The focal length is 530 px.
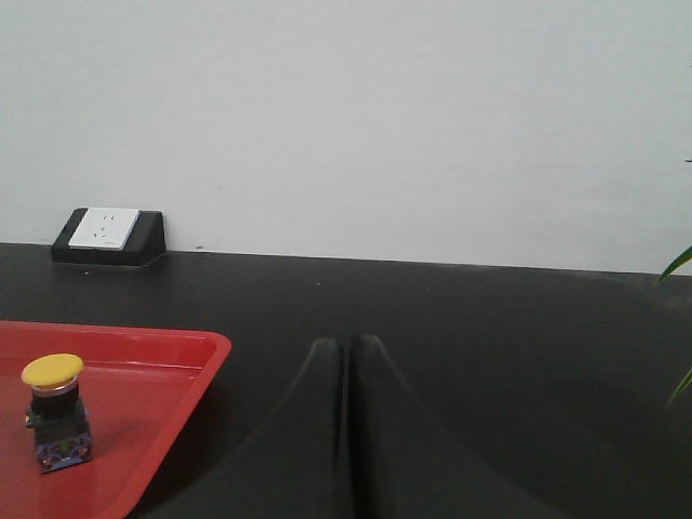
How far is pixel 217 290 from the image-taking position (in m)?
0.745

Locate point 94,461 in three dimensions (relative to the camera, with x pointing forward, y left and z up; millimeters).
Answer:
(406, 186, -162)

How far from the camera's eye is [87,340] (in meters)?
0.544

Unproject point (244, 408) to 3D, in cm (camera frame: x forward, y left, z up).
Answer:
(47.0, 8.7, -14.3)

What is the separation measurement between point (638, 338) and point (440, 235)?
0.330m

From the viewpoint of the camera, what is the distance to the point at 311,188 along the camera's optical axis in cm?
86.7

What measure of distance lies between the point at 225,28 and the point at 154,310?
1.391 feet

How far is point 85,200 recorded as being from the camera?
2.992ft

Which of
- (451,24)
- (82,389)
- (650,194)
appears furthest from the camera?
(650,194)

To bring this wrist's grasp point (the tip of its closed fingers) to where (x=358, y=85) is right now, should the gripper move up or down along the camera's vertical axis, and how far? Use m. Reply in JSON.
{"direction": "up", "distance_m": 0.267}

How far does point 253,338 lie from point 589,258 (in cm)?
56.1

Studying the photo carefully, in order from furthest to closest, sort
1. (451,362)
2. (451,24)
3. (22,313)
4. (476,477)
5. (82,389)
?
(451,24), (22,313), (451,362), (82,389), (476,477)

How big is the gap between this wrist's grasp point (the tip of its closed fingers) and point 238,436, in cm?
34.7

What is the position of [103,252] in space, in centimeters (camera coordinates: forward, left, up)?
(83.4, 37.1, -1.3)

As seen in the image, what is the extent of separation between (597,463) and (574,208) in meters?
0.504

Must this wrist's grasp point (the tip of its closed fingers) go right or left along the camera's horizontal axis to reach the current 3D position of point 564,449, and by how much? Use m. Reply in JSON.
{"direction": "right", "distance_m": 0.175}

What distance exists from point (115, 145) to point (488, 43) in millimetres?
598

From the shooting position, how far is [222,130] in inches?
33.49

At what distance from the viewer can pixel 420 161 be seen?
0.838 meters

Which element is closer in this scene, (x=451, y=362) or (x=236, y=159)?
(x=451, y=362)

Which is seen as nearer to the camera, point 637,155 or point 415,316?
point 415,316

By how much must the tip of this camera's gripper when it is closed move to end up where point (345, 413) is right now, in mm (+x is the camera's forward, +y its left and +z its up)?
(17, 0, -13)

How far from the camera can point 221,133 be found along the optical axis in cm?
85.3

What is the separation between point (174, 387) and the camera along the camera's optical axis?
1.648ft

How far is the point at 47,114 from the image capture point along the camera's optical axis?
0.870 meters

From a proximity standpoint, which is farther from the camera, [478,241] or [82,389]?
[478,241]

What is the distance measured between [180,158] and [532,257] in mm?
590
